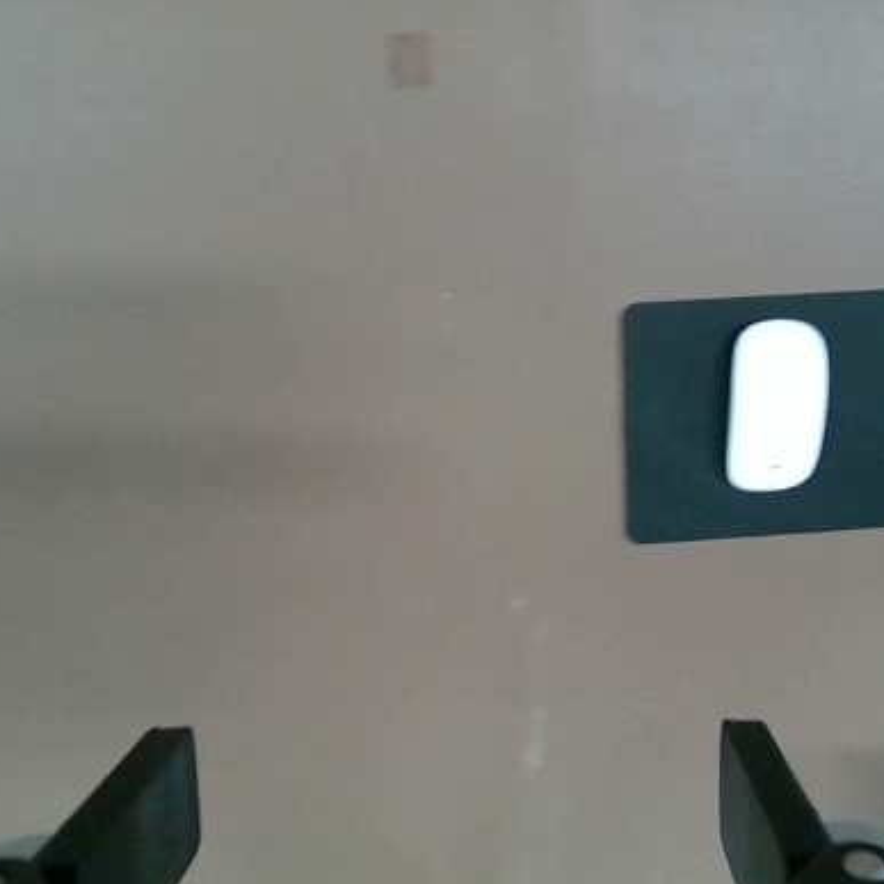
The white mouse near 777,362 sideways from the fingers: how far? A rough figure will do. 17 cm right
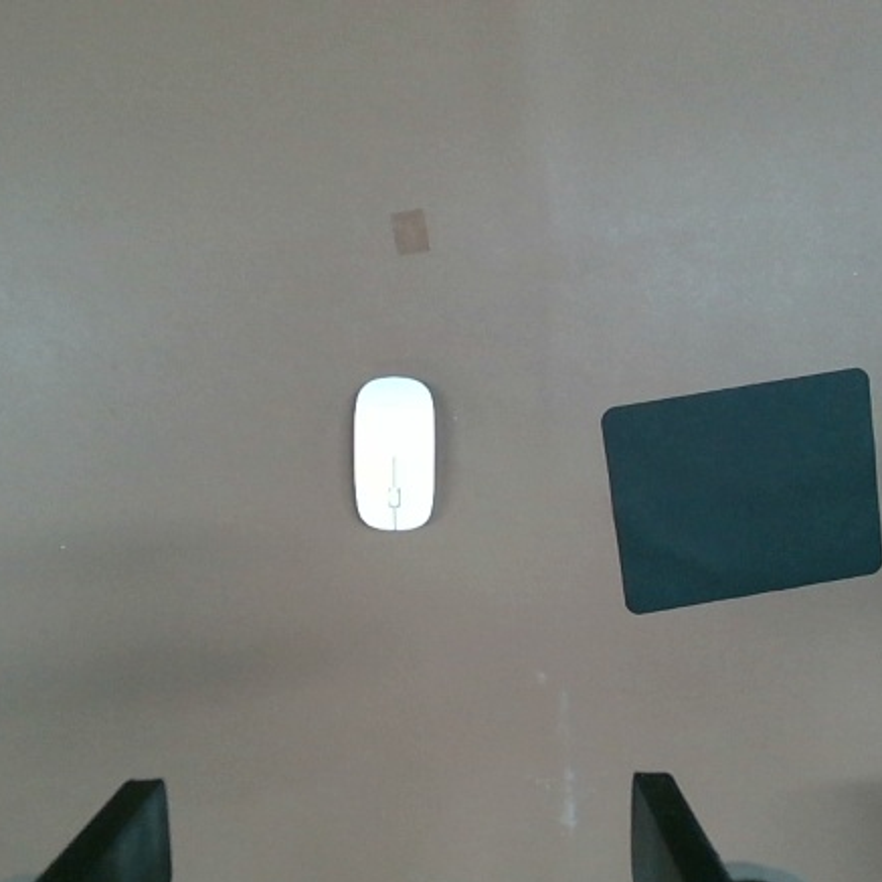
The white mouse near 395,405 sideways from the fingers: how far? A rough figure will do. 3 cm left
